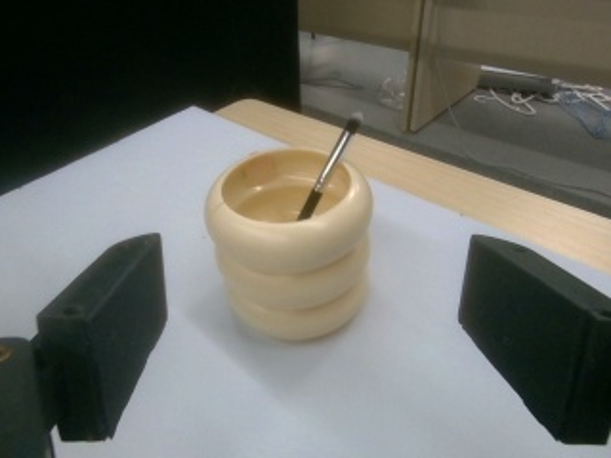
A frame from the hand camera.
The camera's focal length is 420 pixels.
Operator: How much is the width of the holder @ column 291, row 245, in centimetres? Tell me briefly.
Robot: The span of the holder @ column 291, row 245 from edge to edge is 9.4cm.
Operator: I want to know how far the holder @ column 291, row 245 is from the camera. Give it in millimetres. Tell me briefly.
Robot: The range from the camera to the holder @ column 291, row 245 is 219mm.
